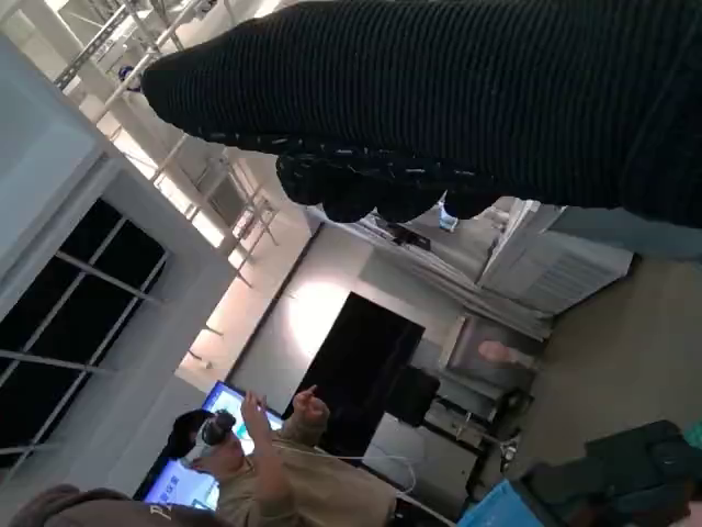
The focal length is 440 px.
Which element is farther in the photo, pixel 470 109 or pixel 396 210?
pixel 396 210

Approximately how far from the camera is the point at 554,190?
0.214ft

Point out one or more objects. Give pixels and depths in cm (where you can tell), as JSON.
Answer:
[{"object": "glove", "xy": [439, 99], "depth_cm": 6.6}, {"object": "person", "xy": [275, 473]}]

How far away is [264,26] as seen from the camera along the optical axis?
0.078m

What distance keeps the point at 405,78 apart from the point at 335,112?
1.3 centimetres

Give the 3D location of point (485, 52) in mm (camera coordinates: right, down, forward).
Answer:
(19, -30, 63)

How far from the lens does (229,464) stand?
1.128 m

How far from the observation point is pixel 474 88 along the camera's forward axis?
0.065 meters

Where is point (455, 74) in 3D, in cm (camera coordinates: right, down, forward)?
(1.6, -2.8, 6.5)

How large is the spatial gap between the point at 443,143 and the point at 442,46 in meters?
0.014

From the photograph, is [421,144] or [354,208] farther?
[354,208]

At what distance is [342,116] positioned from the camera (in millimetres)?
73

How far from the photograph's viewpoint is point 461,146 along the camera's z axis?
2.67 inches

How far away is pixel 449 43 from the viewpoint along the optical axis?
0.066 meters

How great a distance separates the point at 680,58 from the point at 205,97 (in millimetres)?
72

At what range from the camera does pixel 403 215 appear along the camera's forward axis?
5.03 inches

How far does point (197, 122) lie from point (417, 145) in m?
0.044

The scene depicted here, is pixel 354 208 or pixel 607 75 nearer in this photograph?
pixel 607 75
